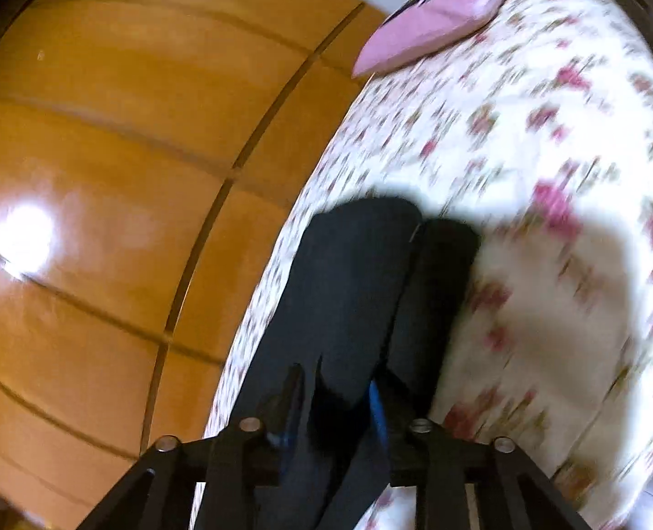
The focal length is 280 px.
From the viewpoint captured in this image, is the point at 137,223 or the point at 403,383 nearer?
the point at 403,383

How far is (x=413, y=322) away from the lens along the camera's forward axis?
0.116 meters

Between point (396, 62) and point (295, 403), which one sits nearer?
point (295, 403)

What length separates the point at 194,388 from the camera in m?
0.531

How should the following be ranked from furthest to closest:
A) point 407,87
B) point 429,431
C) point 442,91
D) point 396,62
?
point 396,62, point 407,87, point 442,91, point 429,431

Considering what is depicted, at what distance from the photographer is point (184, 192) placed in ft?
1.614

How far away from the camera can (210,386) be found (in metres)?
0.543

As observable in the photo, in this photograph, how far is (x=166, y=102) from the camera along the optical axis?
17.46 inches

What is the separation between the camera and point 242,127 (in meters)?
0.513

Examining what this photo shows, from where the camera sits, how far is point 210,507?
0.039 meters

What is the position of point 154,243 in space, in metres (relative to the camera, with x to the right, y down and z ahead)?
(-0.339, -0.051, 0.481)

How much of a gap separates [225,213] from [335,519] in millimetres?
528

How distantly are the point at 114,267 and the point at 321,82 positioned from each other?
0.604m

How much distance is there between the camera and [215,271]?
1.744 feet

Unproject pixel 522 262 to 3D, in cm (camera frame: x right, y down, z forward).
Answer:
(7.8, -0.3, 9.2)

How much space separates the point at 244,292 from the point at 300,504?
0.477 meters

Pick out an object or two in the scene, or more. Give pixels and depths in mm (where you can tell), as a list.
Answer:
- bedspread (540, 262): 84 mm
- dark cloth (354, 280)
- pink pillow (427, 21)

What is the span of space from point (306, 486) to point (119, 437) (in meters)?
0.702
